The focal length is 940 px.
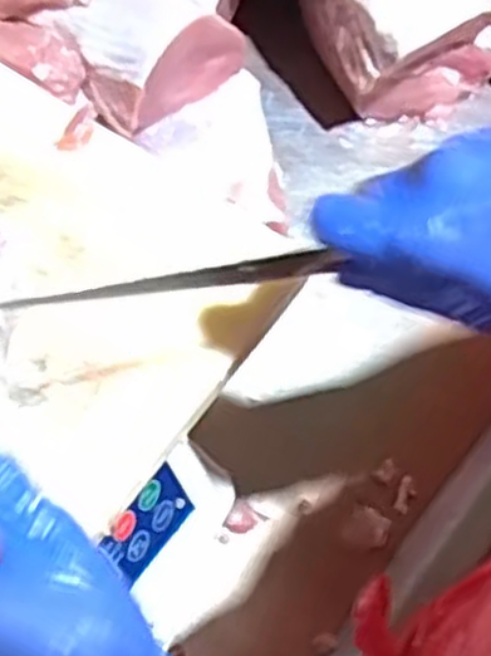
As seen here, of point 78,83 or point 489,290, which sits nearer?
point 489,290

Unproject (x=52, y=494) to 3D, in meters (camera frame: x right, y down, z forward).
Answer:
(-0.087, 0.075, 0.417)

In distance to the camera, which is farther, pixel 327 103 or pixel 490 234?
pixel 327 103

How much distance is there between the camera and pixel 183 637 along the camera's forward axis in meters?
0.57

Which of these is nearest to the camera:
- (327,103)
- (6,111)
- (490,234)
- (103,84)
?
(490,234)

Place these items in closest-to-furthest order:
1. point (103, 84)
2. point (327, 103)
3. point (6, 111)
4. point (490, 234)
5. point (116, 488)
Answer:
point (490, 234)
point (116, 488)
point (6, 111)
point (103, 84)
point (327, 103)

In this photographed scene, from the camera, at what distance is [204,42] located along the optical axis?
2.195 feet

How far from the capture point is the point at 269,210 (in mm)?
676

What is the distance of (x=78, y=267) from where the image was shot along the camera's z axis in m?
0.48

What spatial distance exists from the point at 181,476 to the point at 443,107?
0.41 m

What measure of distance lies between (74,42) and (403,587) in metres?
0.42

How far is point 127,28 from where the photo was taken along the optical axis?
0.65 m

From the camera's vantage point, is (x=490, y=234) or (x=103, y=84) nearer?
(x=490, y=234)

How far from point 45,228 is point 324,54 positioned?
0.37 m

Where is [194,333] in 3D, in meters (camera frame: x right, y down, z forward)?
(-0.025, 0.003, 0.453)

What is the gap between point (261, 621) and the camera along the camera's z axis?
585 millimetres

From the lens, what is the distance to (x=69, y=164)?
1.660ft

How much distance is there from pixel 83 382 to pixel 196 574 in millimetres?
198

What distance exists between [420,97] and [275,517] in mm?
363

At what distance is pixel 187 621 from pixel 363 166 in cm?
38.0

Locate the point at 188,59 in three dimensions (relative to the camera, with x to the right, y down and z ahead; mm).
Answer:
(-41, -188, 672)

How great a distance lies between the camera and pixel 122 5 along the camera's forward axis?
65.5 cm

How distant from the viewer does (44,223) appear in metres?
0.48
